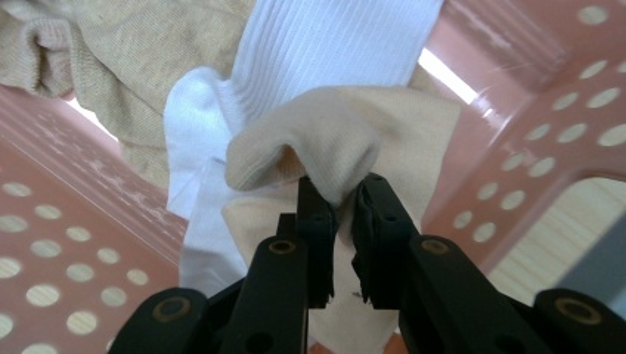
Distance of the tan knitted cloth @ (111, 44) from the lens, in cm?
12.1
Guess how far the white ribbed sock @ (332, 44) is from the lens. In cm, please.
13.0
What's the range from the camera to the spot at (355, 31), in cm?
13.1
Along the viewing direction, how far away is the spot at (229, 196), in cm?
12.6
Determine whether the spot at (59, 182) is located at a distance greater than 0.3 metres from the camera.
no
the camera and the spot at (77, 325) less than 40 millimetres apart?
no
